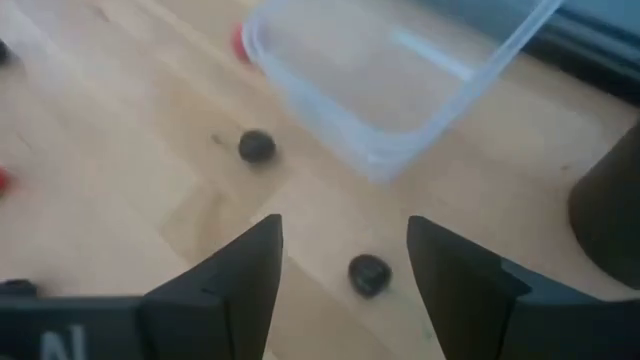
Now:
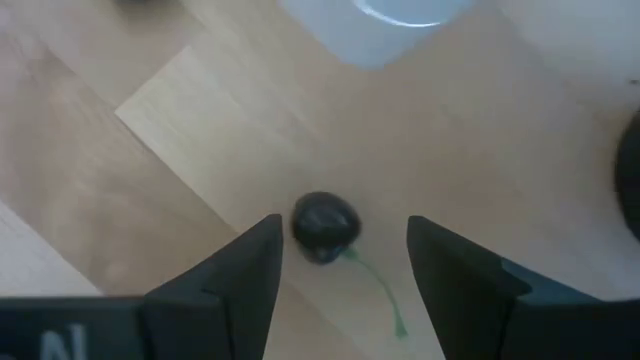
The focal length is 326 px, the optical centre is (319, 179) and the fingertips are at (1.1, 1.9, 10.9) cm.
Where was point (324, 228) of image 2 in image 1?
[368, 272]
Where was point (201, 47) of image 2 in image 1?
[295, 181]
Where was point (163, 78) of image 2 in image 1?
[275, 199]
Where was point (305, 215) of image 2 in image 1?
[356, 267]
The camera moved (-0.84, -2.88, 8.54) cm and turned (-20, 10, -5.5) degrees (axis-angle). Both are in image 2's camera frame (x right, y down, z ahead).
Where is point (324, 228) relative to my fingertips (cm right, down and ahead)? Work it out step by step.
In image 1: (368, 272)
Lens distortion: small
Corrected for the turn = (368, 272) rotated by (20, -10, 5.5) degrees = (306, 157)
Disparity in y = 157 − 228 = -71 px
Pixels from centre = 157 − 179 = -22 px
Depth = (focal length × move down − pixels from centre × move ahead) ÷ disparity = (326 × (-2.88) − (-22) × 8.54) ÷ (-71) = (-938.88 − (-187.88)) ÷ (-71) = -751 ÷ (-71) = 10.6 cm
Right of the camera = (x − centre x) × depth ÷ focal length = (324 − 319) × 10.6 ÷ 326 = 0.2 cm
Down from the camera = (y − centre y) × depth ÷ focal length = (228 − 179) × 10.6 ÷ 326 = 1.6 cm
From the fingertips = (right, down, depth) − fingertips = (0.2, 1.6, 10.6) − (1.1, 1.9, 10.9) = (-0.9, -0.3, -0.3) cm
Is that point where the fingertips would close? yes
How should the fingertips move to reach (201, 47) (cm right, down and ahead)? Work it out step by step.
In image 1: (295, 181)
Lens distortion: small
Corrected for the turn = (295, 181) rotated by (20, -10, 5.5) degrees = (238, 55)
Disparity in x = 238 − 201 = 37 px
Pixels from centre = 238 − 319 = -81 px
Depth = (focal length × move right − pixels from centre × move ahead) ÷ disparity = (326 × (-0.84) − (-81) × 8.54) ÷ 37 = (-273.84 − (-691.74)) ÷ 37 = 417.9 ÷ 37 = 11.3 cm
Right of the camera = (x − centre x) × depth ÷ focal length = (201 − 319) × 11.3 ÷ 326 = -4.1 cm
Down from the camera = (y − centre y) × depth ÷ focal length = (47 − 179) × 11.3 ÷ 326 = -4.6 cm
From the fingertips = (right, down, depth) − fingertips = (-4.1, -4.6, 11.3) − (1.1, 1.9, 10.9) = (-5.2, -6.5, 0.4) cm
Is that point where the fingertips would close? no
